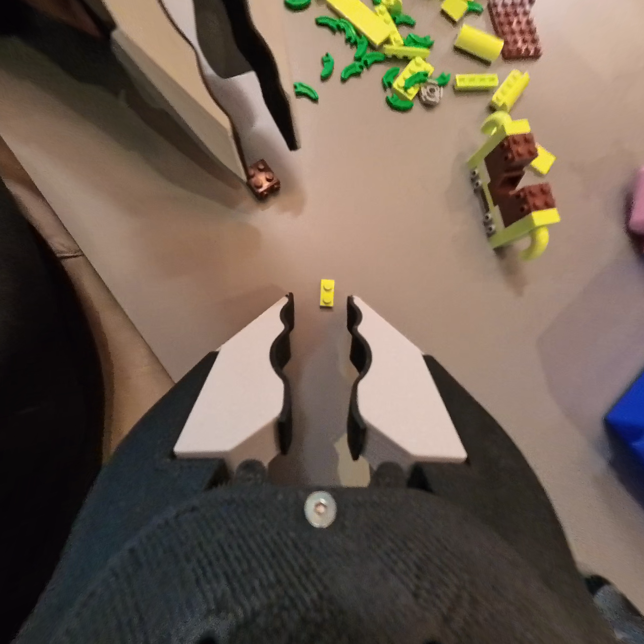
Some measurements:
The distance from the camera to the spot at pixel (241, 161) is 13 centimeters.
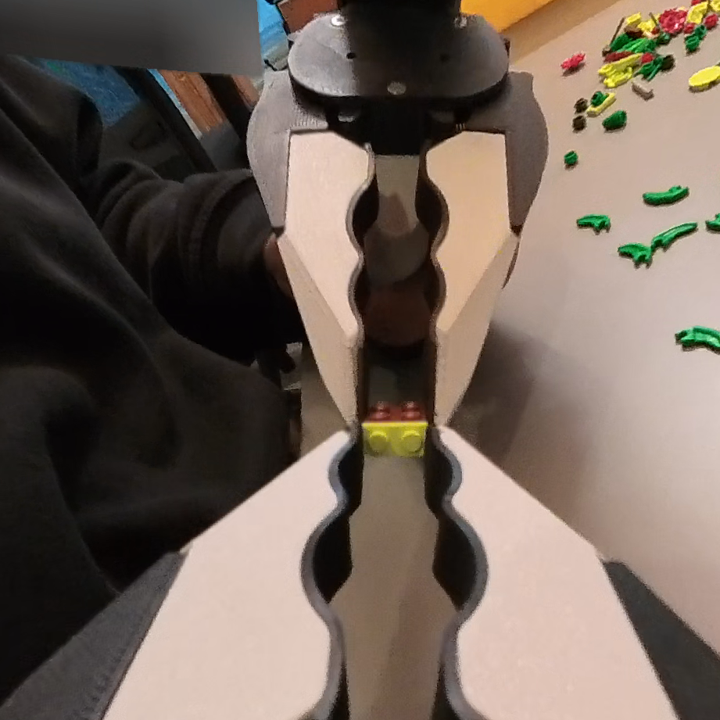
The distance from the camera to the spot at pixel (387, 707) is 17 centimeters.
